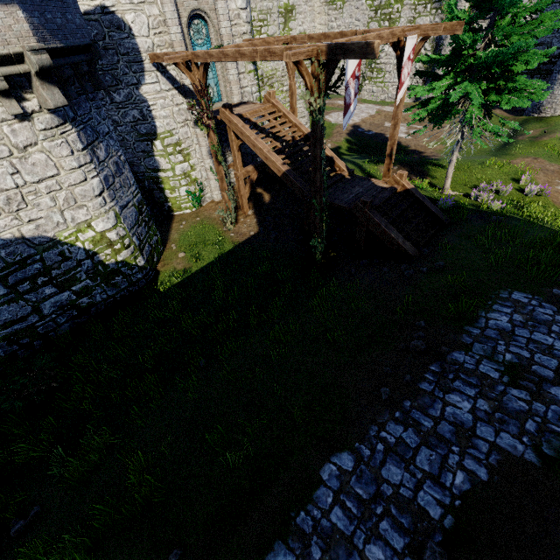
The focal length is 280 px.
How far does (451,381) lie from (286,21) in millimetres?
38493

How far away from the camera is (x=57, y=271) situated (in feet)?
33.5

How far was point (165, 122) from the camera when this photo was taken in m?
14.5

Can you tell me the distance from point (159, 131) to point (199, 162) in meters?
2.67

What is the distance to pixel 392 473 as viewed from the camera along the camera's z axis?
4516 millimetres

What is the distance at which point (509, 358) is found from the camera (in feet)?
18.6

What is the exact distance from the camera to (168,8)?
12234mm

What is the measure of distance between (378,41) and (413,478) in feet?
29.7

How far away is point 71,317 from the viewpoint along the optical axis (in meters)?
11.2

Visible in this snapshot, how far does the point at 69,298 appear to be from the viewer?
10.9 m

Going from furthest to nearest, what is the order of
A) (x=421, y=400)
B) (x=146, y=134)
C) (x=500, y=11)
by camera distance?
(x=146, y=134) → (x=500, y=11) → (x=421, y=400)

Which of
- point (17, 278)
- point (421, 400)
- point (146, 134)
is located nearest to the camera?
point (421, 400)

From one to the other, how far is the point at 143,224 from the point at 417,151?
789 inches

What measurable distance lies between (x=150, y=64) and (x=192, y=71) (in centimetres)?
314

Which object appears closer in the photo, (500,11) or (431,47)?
(500,11)

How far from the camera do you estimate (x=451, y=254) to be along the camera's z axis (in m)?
9.77

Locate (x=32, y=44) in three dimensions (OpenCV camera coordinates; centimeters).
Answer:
(-642, -613, 728)

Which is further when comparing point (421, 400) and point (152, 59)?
point (152, 59)

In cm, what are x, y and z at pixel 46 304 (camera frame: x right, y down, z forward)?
(-866, 89, 1040)

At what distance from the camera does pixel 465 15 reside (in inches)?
431

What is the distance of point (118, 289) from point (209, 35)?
13.7 m

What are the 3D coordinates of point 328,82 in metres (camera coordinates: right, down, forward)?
(1.38, -5.61, 7.96)
